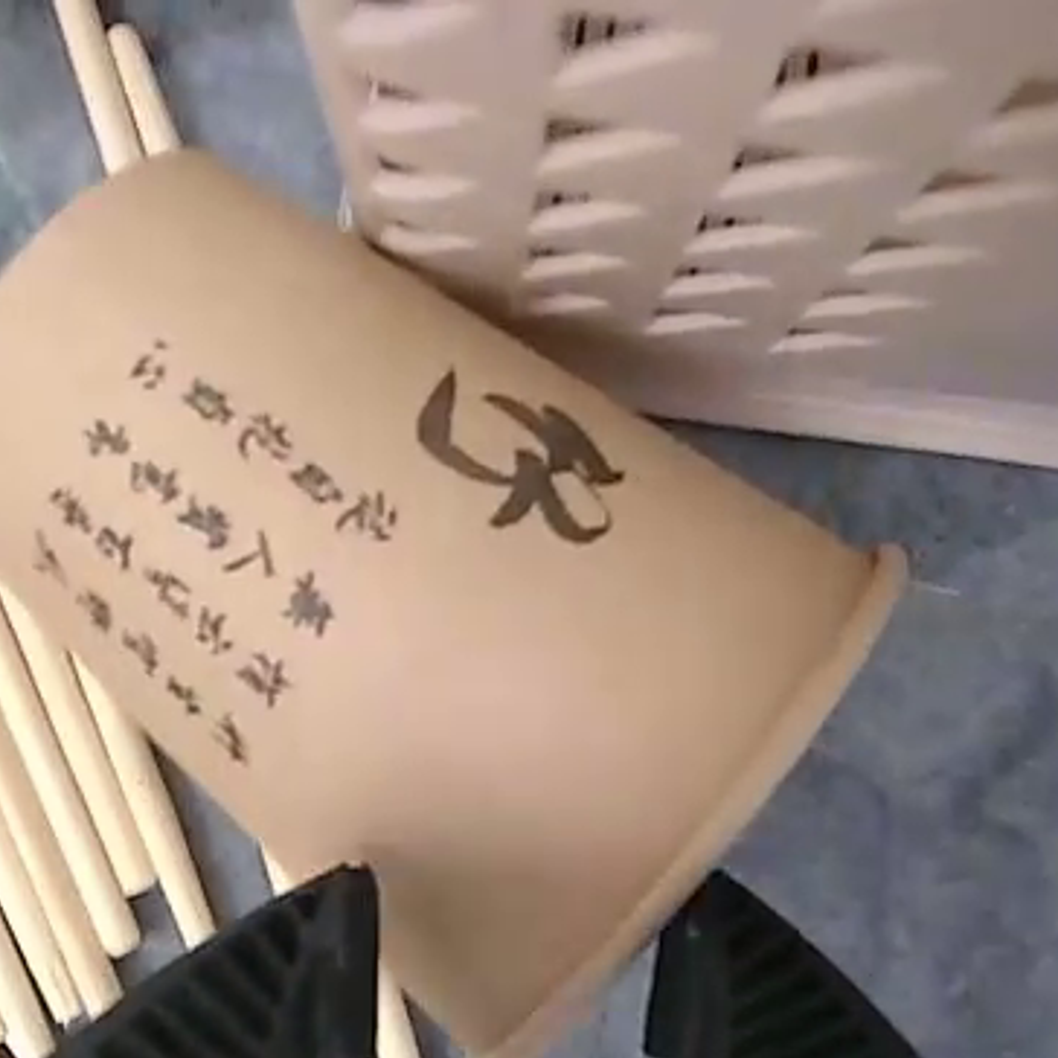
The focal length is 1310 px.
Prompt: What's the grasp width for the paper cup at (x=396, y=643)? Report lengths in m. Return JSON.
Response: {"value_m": 0.060}

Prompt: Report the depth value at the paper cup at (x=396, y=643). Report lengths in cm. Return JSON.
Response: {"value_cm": 12.3}

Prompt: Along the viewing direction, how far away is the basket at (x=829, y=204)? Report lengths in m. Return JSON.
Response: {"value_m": 0.116}

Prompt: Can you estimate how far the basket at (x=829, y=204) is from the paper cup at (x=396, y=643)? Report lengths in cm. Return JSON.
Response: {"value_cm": 5.5}

